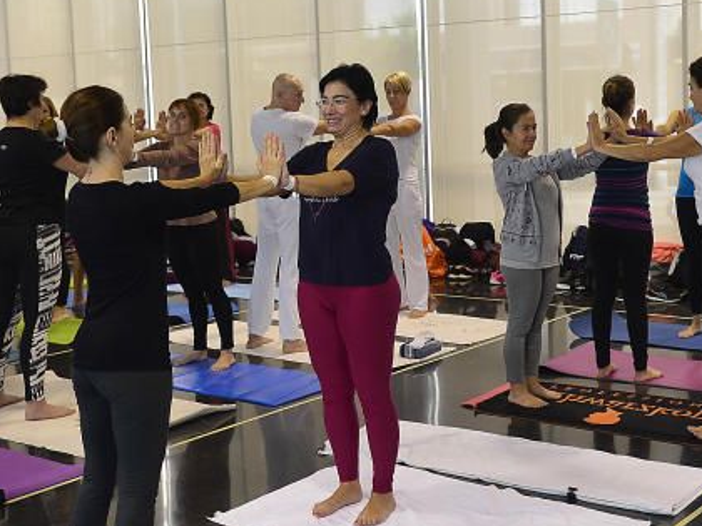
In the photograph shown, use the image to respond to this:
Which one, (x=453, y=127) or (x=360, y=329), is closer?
(x=360, y=329)

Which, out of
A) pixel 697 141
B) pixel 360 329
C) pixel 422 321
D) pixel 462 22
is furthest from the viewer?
pixel 462 22

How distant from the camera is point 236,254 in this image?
10107 mm

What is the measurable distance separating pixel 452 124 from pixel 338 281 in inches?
239

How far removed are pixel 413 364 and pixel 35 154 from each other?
248 cm

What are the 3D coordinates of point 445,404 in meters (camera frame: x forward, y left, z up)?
(5.50, -0.48, -0.71)

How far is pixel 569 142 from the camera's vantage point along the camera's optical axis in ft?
28.5

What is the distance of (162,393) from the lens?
9.96 feet

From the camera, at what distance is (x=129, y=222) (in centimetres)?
291

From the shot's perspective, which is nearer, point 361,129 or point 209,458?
point 361,129

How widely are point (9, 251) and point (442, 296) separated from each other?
402cm

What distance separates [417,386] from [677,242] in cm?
358

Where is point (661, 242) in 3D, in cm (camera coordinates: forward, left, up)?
(854, -250, 16)

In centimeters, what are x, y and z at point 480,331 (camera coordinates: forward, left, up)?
(711, -86, -45)

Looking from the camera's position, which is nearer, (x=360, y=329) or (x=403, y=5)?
(x=360, y=329)

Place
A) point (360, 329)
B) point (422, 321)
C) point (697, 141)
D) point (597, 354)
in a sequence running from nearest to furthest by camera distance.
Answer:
point (360, 329) < point (697, 141) < point (597, 354) < point (422, 321)

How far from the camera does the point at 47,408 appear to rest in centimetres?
557

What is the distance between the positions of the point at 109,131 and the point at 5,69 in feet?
37.0

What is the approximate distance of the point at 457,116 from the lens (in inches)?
374

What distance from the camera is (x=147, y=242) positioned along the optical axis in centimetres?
298

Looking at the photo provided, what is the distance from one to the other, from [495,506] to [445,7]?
245 inches

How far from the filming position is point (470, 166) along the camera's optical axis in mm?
9510

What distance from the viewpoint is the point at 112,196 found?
290 cm
